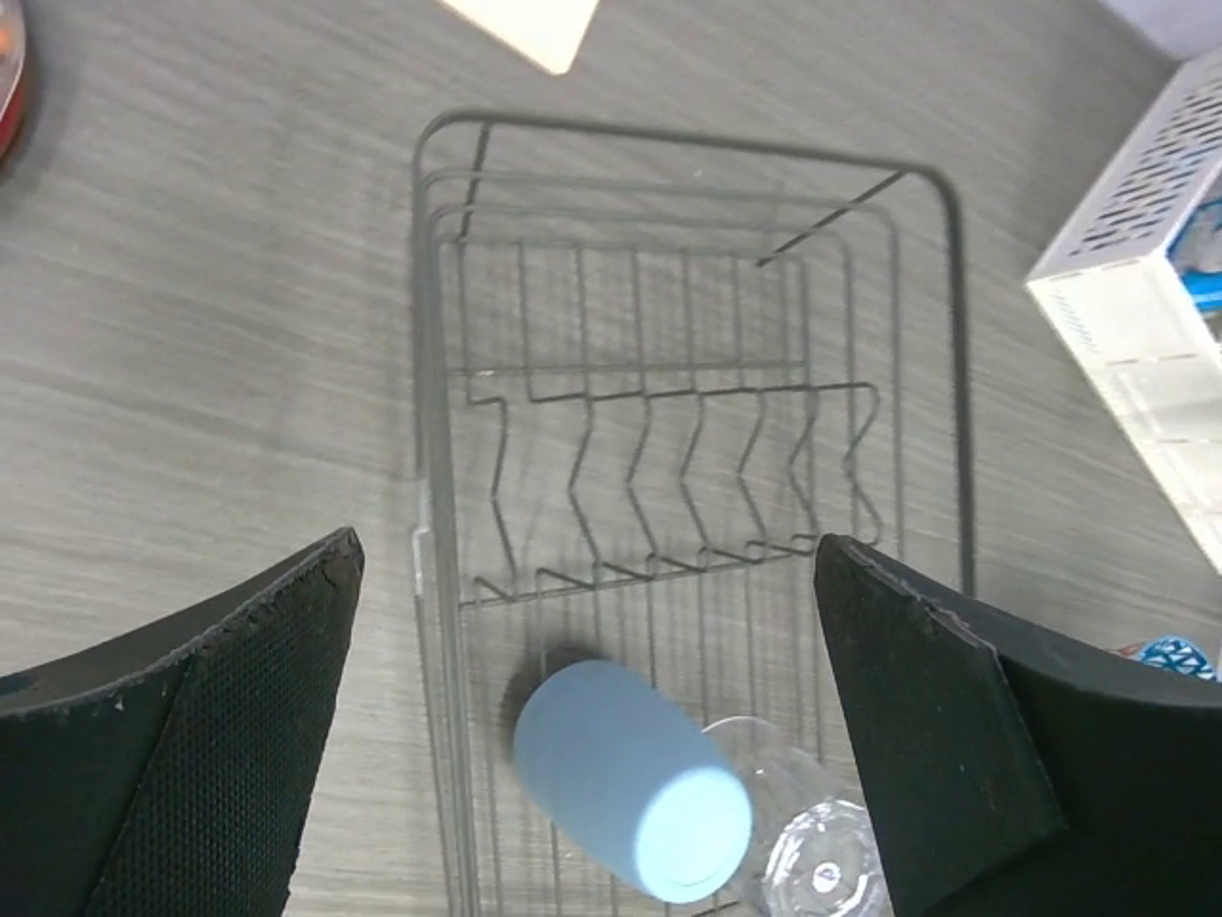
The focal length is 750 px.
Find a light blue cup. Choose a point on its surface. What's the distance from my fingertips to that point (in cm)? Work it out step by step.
Where the fingertips would meet: at (596, 554), depth ≈ 14.9 cm
Light blue cup: at (625, 774), depth ≈ 28.4 cm
Ahead = object depth - fingertip depth = 28.4 - 14.9 = 13.5 cm
Right of the fingertips ≈ 0.8 cm
Down from the fingertips ≈ 10.0 cm
Distance = √(ahead² + right² + down²) = √(13.5² + 0.8² + 10.0²) = 16.8 cm
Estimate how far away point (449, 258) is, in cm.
36.7
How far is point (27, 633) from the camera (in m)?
0.303
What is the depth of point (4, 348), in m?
0.297
